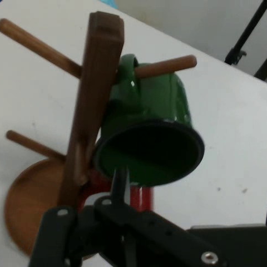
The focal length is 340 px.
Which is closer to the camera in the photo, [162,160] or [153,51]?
[162,160]

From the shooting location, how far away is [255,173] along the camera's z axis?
1.876 feet

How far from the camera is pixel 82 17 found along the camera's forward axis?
68.8 cm

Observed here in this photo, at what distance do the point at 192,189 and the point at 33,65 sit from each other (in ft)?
1.094

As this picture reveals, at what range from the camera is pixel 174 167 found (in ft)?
0.973

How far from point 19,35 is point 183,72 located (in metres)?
0.492

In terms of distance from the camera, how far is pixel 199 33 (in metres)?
1.226

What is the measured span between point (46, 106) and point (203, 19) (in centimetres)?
82.6

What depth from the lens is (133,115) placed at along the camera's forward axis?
0.797ft

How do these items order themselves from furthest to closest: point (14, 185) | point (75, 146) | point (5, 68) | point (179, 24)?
point (179, 24) > point (5, 68) > point (14, 185) > point (75, 146)

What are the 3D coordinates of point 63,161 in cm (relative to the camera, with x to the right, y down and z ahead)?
(-7.3, 2.9, 35.2)

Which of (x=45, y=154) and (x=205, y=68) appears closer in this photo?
(x=45, y=154)

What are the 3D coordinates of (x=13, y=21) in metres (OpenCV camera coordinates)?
(-0.219, -0.203, 0.627)

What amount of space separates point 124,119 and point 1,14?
49.4 centimetres

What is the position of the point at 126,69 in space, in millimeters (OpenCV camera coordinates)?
(-5, -48, 251)

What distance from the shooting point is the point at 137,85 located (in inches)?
9.79

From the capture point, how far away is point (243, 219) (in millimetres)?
513

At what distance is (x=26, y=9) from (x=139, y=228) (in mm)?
640

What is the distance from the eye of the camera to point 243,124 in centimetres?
63.5

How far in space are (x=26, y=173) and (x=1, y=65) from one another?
0.212 meters

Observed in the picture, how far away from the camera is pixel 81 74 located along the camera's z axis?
0.240 meters

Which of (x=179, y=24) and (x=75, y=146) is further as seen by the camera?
(x=179, y=24)

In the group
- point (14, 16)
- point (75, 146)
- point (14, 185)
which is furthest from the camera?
point (14, 16)
